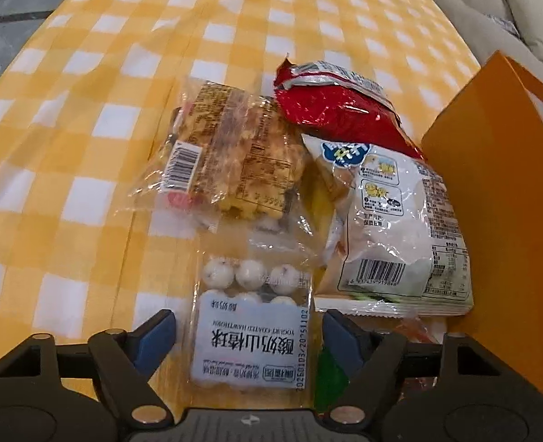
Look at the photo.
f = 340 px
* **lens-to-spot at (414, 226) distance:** 6.6 inches
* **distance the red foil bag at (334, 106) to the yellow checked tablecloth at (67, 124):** 7.0 inches
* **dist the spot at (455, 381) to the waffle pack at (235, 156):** 5.8 inches
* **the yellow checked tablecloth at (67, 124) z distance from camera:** 7.5 inches
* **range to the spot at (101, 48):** 9.0 inches
